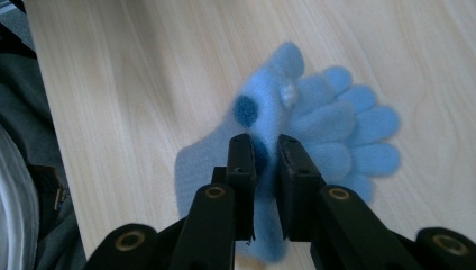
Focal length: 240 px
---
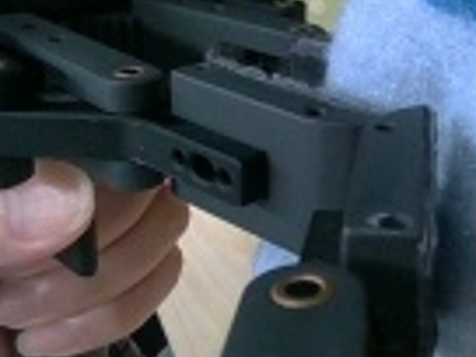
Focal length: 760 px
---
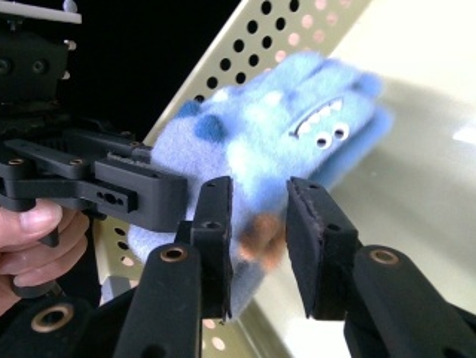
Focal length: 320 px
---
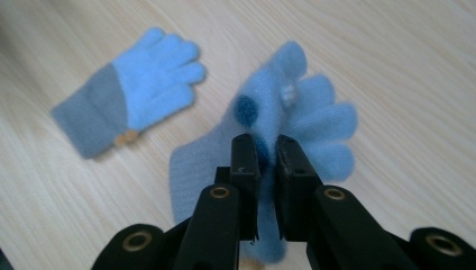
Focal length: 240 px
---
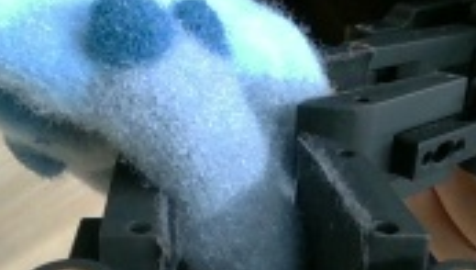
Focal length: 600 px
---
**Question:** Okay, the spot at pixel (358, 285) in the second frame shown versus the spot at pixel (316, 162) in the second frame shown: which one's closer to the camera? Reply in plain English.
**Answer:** The spot at pixel (358, 285) in the second frame shown sits closer.

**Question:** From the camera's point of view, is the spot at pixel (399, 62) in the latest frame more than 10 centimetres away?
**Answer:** yes

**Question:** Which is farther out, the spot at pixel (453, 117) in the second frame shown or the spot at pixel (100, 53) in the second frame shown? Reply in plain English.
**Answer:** The spot at pixel (100, 53) in the second frame shown is the more distant one.

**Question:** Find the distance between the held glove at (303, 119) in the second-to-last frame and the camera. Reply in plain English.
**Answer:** The depth is 11.0 centimetres.

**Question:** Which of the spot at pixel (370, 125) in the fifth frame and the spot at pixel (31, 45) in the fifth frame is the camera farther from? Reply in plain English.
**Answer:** That's the spot at pixel (370, 125) in the fifth frame.

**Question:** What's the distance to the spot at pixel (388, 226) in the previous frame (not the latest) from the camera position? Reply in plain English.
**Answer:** Close to 20.4 centimetres.

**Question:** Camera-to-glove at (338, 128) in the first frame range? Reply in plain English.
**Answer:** 11.9 centimetres from the camera.

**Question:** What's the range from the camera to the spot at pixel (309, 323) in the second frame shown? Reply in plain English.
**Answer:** About 6.2 centimetres from the camera.

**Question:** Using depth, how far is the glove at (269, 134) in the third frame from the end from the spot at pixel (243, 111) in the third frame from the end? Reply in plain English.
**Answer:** They're about 1.8 centimetres apart.

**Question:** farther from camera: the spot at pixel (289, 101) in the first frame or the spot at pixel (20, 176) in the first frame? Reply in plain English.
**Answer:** The farther one is the spot at pixel (20, 176) in the first frame.

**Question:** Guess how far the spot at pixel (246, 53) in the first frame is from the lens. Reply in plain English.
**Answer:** Depth: 17.4 centimetres.

